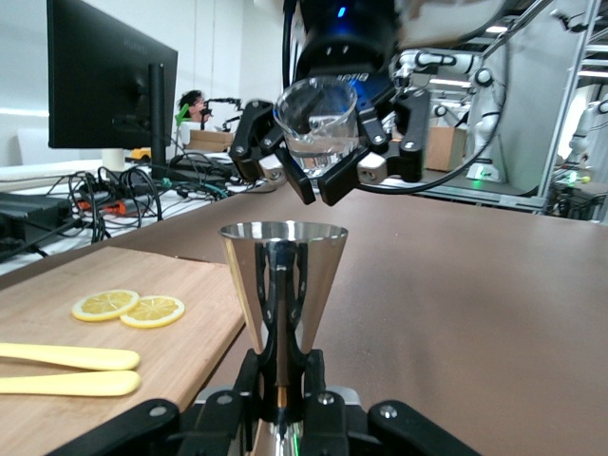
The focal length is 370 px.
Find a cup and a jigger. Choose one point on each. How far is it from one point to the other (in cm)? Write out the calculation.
Cup: at (315, 114), depth ≈ 24.1 cm
Jigger: at (283, 261), depth ≈ 10.9 cm
Offset in the image plane ≈ 8.7 cm
Depth offset = 24.1 − 10.9 = 13.2 cm
Total distance = √(offset in the image plane² + depth offset²) = √(8.7² + 13.2²) = 15.8 cm
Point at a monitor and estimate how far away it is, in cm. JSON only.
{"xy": [112, 73], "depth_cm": 91.7}
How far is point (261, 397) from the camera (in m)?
0.13
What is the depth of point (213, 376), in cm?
30.4
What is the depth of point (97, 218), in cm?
62.1
